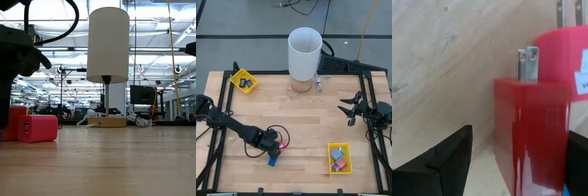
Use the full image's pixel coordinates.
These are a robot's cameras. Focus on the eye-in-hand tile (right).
How far do I shift left or right to line up with the pink plug block seen at [580, 60]? A rough figure will do.

It comes to 3 cm to the right.

need to line up on the red plug block seen at [533, 125], how much each way
A rough figure will do.

Approximately 1 cm to the right and 2 cm up.

Per the end effector's camera, does it need to go up or down to point at the pink plug block seen at [580, 60]?

It has to go up to point at the pink plug block seen at [580, 60].

